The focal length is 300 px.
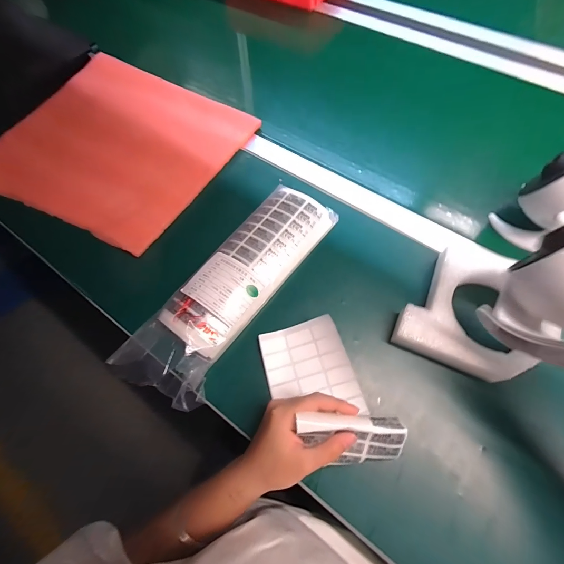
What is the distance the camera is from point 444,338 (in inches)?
13.37

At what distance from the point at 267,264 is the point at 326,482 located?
26.3 centimetres

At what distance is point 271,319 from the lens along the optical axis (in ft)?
1.326

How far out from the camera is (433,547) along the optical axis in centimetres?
30.5

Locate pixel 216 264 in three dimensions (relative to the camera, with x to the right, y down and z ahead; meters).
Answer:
(-0.088, -0.024, 0.402)

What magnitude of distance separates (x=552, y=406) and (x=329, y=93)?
1.058 m

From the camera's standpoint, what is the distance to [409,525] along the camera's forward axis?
31.5 centimetres

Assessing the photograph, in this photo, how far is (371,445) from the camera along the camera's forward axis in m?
0.294

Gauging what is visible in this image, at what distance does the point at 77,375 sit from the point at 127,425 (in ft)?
2.825

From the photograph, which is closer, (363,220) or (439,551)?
(439,551)

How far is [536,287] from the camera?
27.3 cm

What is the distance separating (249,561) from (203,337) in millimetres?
213

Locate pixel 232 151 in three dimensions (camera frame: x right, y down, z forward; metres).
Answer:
(-0.088, -0.232, 0.530)

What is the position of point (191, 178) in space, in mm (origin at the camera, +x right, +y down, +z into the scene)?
(-150, -172, 496)

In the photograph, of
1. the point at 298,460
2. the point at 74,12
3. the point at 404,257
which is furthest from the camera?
the point at 74,12

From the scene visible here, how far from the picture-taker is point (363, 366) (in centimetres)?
37.4

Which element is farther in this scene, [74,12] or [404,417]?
[74,12]

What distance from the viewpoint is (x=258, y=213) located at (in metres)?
0.452

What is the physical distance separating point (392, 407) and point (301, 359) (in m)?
0.121

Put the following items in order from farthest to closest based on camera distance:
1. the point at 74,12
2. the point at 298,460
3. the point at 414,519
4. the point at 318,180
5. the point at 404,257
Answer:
the point at 74,12, the point at 318,180, the point at 404,257, the point at 414,519, the point at 298,460

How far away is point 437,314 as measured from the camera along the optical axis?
34.9 centimetres

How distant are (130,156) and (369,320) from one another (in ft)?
1.417

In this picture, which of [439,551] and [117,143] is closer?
[439,551]
